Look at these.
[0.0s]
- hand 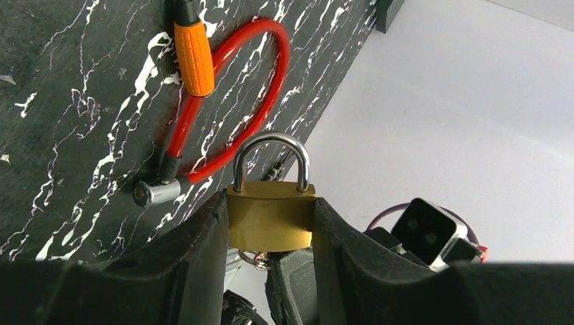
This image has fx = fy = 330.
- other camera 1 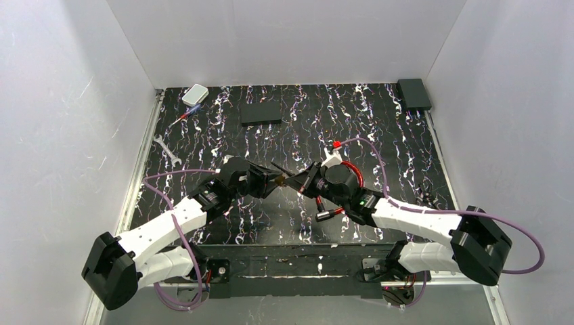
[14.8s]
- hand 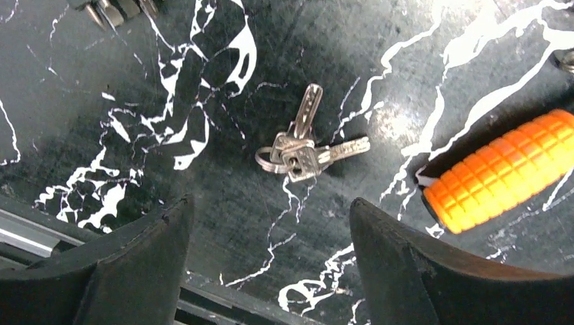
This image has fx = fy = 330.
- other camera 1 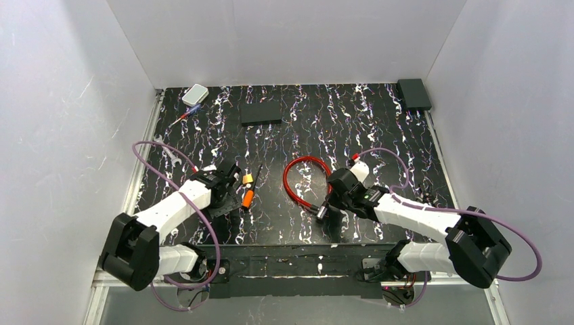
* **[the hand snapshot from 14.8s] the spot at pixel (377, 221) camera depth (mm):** 112
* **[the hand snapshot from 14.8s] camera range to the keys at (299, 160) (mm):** 157
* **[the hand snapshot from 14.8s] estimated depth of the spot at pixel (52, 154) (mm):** 165
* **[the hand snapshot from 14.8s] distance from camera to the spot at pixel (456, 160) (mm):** 156
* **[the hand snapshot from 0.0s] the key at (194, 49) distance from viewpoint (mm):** 247
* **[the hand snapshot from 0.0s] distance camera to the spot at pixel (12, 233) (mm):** 214
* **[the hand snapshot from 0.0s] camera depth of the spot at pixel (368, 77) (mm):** 774
